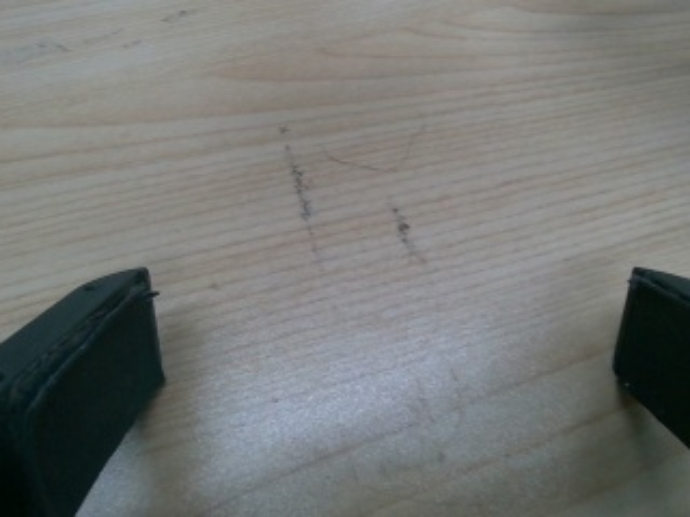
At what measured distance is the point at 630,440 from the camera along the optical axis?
0.298ft

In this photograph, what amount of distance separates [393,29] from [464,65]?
2.5cm

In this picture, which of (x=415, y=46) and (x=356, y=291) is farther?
(x=415, y=46)

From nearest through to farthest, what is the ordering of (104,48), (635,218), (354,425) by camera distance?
1. (354,425)
2. (635,218)
3. (104,48)

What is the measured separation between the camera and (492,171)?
0.389ft

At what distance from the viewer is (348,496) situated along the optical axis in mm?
86

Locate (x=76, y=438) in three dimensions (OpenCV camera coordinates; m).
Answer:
(-0.036, 0.024, 0.062)

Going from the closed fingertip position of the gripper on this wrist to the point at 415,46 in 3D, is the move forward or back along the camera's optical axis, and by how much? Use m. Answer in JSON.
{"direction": "forward", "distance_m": 0.024}

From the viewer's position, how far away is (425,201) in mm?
115

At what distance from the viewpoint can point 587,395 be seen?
0.094m

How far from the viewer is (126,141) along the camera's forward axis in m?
0.123

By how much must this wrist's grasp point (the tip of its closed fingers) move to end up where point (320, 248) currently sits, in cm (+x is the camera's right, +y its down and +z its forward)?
(-1.3, -1.0, -0.5)

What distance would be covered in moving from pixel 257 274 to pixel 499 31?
0.339 feet

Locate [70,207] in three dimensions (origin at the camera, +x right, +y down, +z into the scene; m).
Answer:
(-0.068, -0.013, 0.114)

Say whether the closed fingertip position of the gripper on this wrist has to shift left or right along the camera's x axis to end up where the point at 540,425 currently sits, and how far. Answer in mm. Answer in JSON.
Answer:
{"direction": "right", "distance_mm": 31}

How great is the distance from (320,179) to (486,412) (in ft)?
0.215

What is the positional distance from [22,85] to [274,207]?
8.6 cm

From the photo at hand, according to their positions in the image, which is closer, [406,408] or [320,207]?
[406,408]

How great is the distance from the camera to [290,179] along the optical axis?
117 mm

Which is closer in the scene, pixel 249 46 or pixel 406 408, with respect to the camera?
pixel 406 408

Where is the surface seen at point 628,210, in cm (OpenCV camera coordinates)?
(6.9, -1.2, 11.4)

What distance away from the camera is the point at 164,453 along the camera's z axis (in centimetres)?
9.0

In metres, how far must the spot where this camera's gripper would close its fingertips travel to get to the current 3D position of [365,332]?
0.016

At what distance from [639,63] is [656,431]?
0.103m

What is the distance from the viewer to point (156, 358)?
0.282 ft

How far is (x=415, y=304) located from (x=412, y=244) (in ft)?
0.049

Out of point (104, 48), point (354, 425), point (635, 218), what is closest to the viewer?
point (354, 425)
